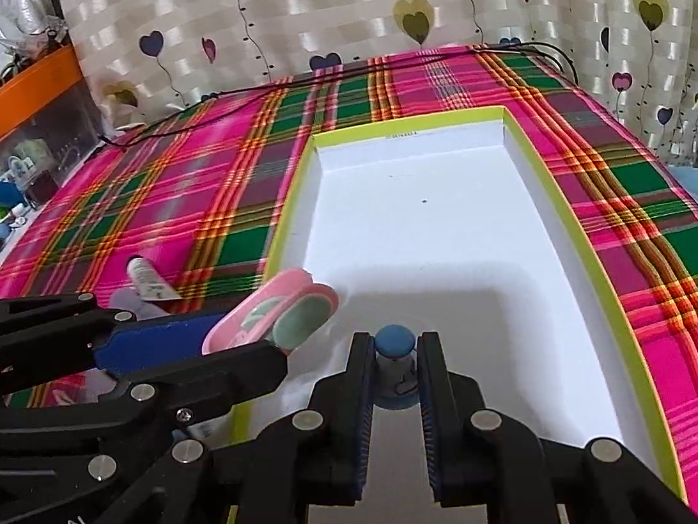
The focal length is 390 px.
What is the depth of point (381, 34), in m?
0.53
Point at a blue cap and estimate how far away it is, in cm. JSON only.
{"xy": [394, 341], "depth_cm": 12.1}
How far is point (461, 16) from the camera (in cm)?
51.8
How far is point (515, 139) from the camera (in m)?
0.26
